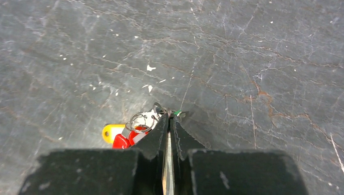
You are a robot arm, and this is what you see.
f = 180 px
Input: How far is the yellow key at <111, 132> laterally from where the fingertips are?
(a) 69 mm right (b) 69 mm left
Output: b
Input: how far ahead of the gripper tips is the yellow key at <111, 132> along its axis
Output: 18 mm
